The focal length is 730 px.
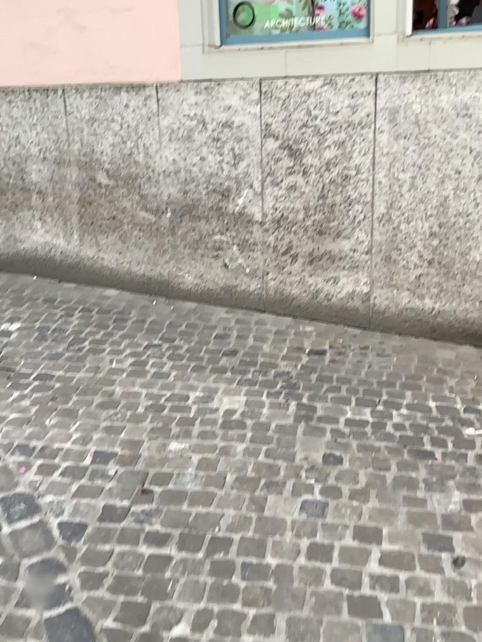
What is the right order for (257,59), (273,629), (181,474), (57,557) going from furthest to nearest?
1. (257,59)
2. (181,474)
3. (57,557)
4. (273,629)

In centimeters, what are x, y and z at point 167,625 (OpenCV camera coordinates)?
(-20, 82, 197)

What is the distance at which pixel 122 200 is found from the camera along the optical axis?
440cm

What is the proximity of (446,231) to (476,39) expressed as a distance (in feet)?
3.02

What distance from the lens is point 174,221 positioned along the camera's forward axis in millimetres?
4301

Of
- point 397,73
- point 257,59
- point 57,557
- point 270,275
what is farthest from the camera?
point 270,275

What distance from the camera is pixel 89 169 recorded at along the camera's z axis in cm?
443

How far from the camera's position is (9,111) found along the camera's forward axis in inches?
178

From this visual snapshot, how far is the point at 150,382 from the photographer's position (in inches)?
131

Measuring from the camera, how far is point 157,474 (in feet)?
8.59

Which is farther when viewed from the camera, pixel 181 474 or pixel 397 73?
pixel 397 73

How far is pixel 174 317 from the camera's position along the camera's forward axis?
4.09m

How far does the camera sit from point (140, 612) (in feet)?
6.62

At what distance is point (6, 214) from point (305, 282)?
81.0 inches

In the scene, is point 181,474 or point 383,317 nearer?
point 181,474

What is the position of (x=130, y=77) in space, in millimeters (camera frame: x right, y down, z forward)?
(-630, -1388, 4160)

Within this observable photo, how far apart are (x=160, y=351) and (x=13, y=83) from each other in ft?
6.73

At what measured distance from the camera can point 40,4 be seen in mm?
4269

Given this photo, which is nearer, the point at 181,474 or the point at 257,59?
the point at 181,474

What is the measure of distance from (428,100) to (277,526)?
2.27 metres

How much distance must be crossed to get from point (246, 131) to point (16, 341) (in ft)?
5.39

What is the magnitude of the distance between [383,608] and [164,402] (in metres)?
1.42

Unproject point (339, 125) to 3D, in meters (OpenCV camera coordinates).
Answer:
(0.51, -1.02, 3.77)
